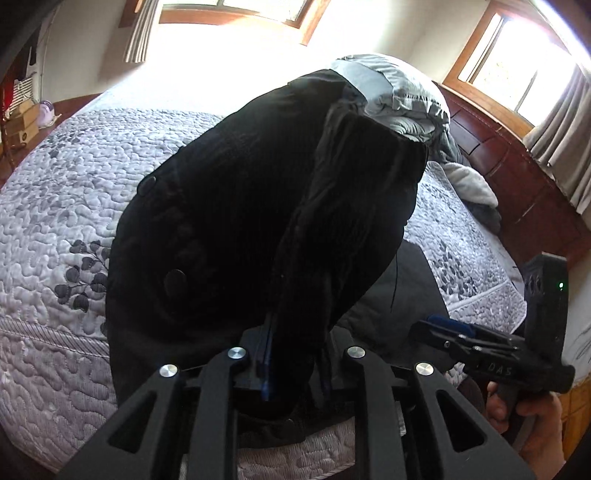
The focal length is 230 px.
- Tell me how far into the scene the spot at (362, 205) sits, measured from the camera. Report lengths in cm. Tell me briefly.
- 8.8 centimeters, roughly.
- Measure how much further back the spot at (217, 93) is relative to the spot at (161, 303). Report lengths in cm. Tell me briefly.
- Looks like 52.2 centimeters.
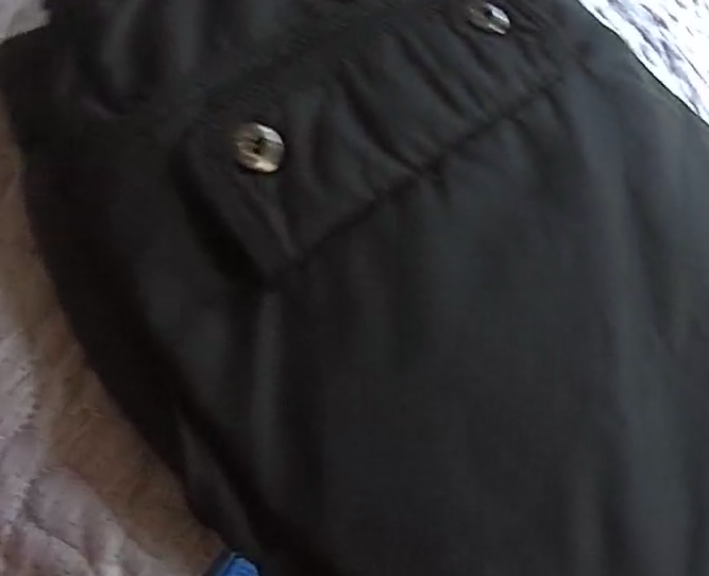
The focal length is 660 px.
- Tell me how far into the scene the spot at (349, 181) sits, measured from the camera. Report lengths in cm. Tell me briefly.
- 16.1 centimeters, roughly.
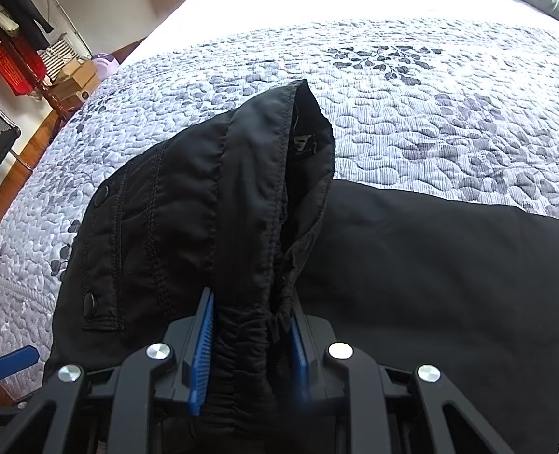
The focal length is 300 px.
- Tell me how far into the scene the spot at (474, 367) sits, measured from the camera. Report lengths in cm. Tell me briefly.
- 11.4 centimeters, roughly.
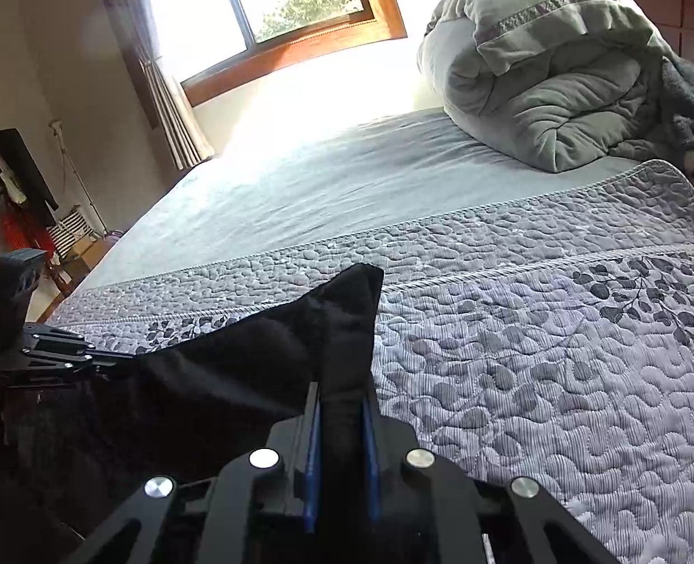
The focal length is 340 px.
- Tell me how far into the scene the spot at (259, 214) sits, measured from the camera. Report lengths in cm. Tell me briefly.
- 75.8 centimeters, roughly.
